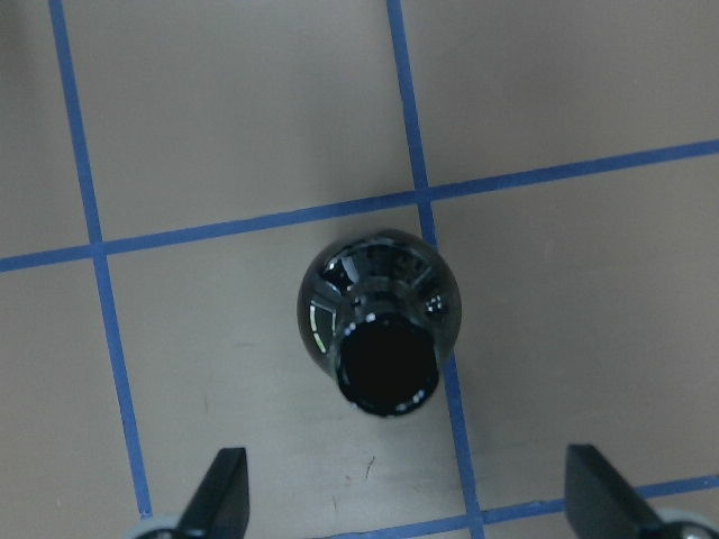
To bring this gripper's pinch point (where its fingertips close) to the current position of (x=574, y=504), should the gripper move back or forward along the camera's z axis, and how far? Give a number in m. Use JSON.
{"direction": "back", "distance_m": 0.021}

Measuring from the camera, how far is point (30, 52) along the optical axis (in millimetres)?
372

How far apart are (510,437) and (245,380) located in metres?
0.20

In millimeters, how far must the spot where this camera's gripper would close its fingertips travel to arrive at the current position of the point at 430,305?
73

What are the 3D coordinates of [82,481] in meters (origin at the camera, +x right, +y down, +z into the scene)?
(-0.210, 0.159, 0.386)

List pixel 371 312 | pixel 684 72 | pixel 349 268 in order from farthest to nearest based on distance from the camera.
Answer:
pixel 684 72, pixel 349 268, pixel 371 312

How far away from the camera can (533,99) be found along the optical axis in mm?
367

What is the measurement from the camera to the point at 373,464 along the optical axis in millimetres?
381

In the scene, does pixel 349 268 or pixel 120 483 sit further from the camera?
pixel 120 483

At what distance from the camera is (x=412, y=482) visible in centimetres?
38.1

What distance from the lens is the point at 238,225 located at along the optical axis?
14.77 inches

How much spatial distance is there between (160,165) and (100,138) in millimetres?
47

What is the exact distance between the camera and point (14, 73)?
37.3 cm

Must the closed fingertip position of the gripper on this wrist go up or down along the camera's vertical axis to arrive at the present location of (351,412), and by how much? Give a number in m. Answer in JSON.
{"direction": "down", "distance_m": 0.047}

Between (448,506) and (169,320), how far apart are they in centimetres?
24.7

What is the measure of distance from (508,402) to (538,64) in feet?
0.80

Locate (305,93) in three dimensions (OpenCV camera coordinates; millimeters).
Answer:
(-42, -125, 370)

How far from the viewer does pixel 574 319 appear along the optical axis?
373 mm

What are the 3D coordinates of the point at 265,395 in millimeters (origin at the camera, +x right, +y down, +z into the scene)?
(-72, 93, 381)

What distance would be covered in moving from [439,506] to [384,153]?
26.1 cm

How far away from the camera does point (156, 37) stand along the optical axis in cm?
37.0

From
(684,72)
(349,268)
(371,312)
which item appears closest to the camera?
(371,312)

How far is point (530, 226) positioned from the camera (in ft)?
1.22

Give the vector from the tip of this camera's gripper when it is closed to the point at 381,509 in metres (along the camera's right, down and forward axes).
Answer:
(0.001, 0.119, 0.222)

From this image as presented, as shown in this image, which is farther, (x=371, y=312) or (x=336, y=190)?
(x=336, y=190)

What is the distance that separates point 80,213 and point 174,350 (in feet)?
0.40
